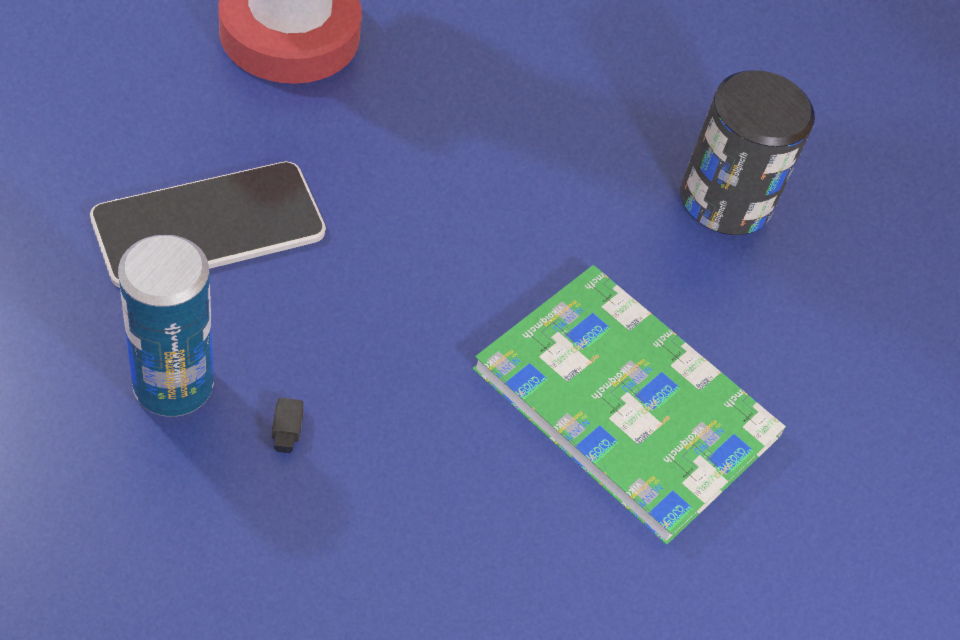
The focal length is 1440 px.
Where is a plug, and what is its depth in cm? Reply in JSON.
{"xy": [287, 424], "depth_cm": 94.1}
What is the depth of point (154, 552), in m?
0.892
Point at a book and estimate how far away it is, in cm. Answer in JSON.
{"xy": [629, 401], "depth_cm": 98.4}
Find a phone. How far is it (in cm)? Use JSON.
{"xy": [216, 216], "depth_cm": 103.8}
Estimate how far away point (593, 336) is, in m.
1.011
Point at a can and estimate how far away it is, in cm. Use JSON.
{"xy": [168, 323], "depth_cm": 85.7}
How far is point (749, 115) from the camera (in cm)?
102.4
